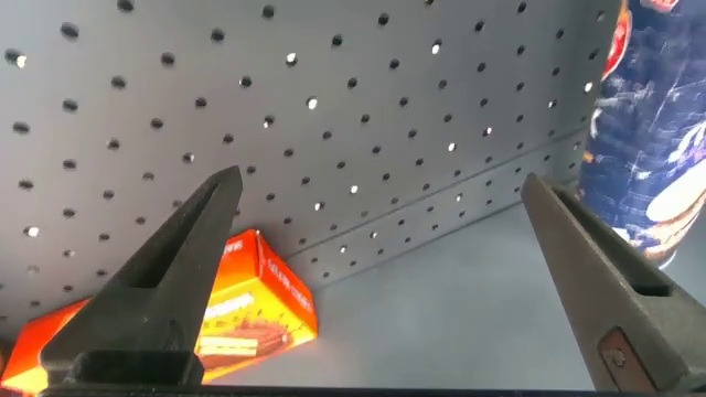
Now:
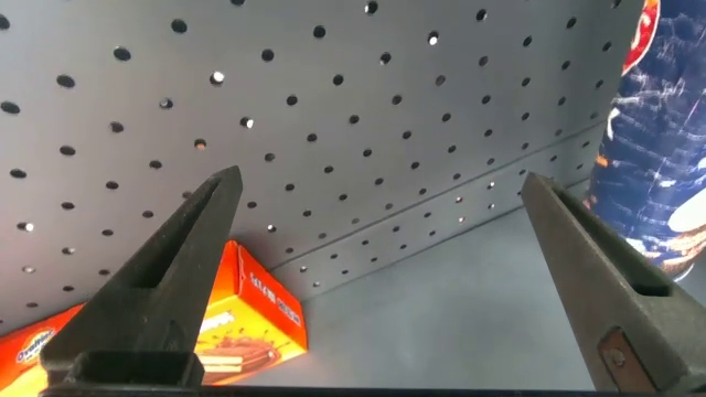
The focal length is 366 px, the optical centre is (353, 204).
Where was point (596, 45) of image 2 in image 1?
[582, 54]
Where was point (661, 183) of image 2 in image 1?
[638, 175]
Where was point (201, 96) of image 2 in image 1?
[229, 98]
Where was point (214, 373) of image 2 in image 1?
[231, 356]
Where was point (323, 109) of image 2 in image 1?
[338, 109]
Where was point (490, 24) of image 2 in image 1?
[488, 34]
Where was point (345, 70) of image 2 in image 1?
[359, 74]
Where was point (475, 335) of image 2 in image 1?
[475, 320]
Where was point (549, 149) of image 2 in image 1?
[543, 149]
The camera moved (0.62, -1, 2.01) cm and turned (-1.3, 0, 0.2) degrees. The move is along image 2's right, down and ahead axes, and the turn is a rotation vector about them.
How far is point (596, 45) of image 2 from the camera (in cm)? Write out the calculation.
Same point in image 1: (582, 54)
Lens distortion: small
With the camera's turn undone = (582, 54) rotated by (1.3, 0, -0.2) degrees = (584, 43)
Parallax in x = 584 - 596 = -12 px
Pixels from centre = 584 - 353 = 231 px
Depth = (focal length × move right - pixels from centre × move ahead) / parallax = (366 × 0.62 - 231 × 2.01) / (-12) = (226.92 - 464.31) / (-12) = -237.39 / (-12) = 19.8 cm
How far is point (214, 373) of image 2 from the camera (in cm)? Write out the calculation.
Same point in image 1: (231, 356)
Lens distortion: small
With the camera's turn undone = (231, 356) rotated by (1.3, 0, -0.2) degrees = (233, 347)
Parallax in y = 347 - 373 = -26 px
Pixels from centre = 347 - 204 = 143 px
Depth = (focal length × move down - pixels from centre × move ahead) / parallax = (366 × (-1) - 143 × 2.01) / (-26) = (-366 - 287.43) / (-26) = -653.43 / (-26) = 25.1 cm
